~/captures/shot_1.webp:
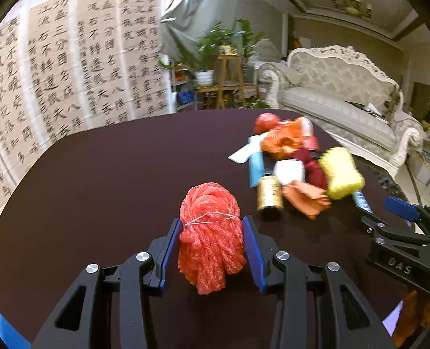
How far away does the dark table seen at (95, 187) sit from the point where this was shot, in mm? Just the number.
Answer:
217
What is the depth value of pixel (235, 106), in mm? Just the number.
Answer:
1580
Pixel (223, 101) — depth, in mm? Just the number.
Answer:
1493
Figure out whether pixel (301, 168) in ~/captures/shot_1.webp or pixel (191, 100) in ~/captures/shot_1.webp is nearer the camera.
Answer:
pixel (301, 168) in ~/captures/shot_1.webp
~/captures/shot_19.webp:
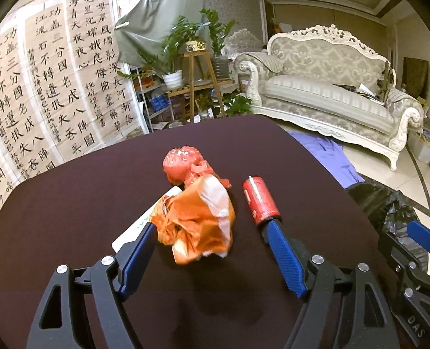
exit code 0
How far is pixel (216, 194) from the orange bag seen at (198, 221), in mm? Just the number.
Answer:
22
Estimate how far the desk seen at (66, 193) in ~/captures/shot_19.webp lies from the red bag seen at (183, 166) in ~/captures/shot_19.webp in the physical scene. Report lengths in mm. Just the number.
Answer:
228
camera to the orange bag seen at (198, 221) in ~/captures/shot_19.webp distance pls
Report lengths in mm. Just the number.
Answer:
111
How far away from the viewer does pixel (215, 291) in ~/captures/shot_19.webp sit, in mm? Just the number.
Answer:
114
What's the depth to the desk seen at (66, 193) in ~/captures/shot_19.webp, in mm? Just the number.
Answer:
220
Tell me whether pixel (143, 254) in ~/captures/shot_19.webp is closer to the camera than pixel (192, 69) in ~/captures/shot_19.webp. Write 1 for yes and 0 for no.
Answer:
1
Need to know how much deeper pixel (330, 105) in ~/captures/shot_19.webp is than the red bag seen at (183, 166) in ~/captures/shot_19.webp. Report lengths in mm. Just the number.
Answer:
954
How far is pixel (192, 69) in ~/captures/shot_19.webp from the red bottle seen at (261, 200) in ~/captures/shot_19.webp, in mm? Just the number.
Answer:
1260
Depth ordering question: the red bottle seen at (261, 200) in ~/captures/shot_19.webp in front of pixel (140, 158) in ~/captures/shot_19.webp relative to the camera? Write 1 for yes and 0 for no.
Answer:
1
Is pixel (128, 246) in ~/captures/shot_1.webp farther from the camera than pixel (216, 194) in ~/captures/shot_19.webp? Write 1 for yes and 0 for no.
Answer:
1
